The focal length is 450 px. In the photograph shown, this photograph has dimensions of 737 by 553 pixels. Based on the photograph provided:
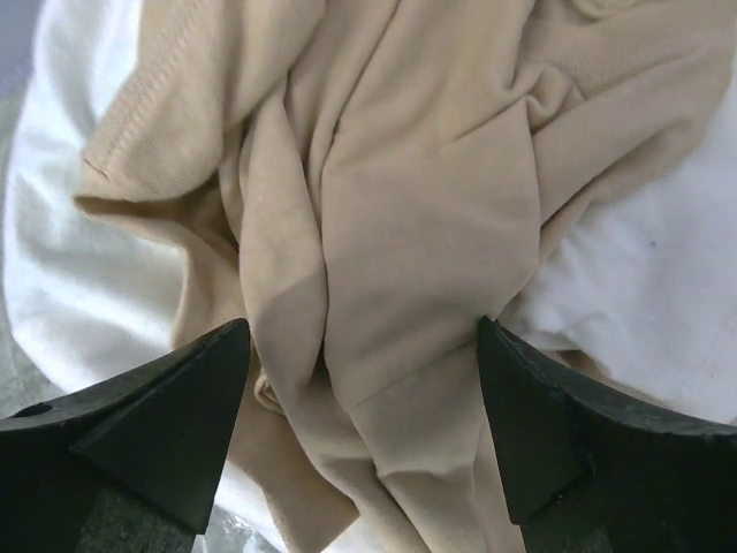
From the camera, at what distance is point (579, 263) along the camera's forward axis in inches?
5.66

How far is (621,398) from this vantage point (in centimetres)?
8.4

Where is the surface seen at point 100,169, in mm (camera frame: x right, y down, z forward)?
(-82, -31, 133)

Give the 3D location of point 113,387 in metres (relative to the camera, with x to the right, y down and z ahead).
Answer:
(-0.053, 0.023, 0.090)

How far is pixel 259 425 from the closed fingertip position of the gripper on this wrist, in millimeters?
51

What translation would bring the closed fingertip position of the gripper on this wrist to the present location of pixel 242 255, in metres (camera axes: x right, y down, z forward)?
(-0.041, -0.025, 0.005)

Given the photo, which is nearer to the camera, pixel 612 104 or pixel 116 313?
pixel 612 104

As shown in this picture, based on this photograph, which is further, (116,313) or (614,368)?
(116,313)

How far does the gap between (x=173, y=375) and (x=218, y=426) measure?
0.101ft

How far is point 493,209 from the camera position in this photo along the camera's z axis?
13.5cm

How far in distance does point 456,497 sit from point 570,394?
75 mm

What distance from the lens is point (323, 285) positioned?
0.146m

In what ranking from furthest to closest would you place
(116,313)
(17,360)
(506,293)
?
(17,360)
(116,313)
(506,293)

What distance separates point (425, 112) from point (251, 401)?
119 millimetres

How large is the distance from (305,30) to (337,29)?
1.1 cm

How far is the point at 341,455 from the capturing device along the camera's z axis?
0.451 feet

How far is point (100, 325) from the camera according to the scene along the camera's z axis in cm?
16.6

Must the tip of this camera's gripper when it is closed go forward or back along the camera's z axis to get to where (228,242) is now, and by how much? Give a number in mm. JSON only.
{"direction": "forward", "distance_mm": 27}

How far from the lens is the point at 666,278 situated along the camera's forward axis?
14.5cm

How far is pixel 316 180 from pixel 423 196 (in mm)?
36

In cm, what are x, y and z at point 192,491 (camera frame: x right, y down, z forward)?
(-4.3, 5.1, 10.5)

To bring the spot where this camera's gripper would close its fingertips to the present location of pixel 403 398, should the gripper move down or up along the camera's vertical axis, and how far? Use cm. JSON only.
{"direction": "down", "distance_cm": 1.8}

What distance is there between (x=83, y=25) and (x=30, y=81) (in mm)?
28

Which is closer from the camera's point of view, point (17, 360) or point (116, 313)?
point (116, 313)

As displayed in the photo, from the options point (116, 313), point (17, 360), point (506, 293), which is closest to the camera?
point (506, 293)

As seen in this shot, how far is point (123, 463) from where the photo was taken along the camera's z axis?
3.03 inches

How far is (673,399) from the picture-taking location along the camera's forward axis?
0.498 ft
